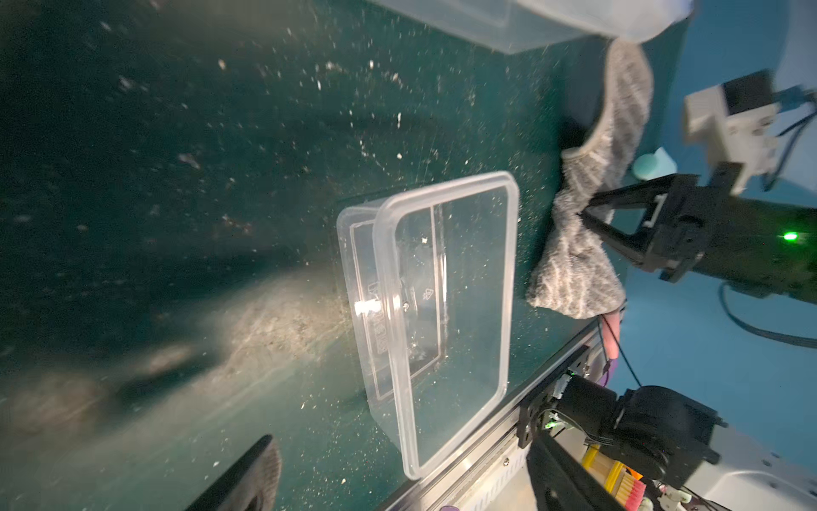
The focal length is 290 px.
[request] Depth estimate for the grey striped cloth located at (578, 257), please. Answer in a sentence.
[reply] From the lens, the grey striped cloth located at (578, 257) is about 28.5 centimetres away.
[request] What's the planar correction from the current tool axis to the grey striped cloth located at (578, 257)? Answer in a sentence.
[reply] In the gripper's frame, pointing the fingers straight at the grey striped cloth located at (578, 257) calls for a shift of 17.5 centimetres to the right and 2.4 centimetres down.
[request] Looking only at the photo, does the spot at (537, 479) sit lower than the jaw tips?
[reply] Yes.
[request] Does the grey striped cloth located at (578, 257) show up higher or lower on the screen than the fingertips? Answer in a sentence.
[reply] The grey striped cloth located at (578, 257) is higher in the image.
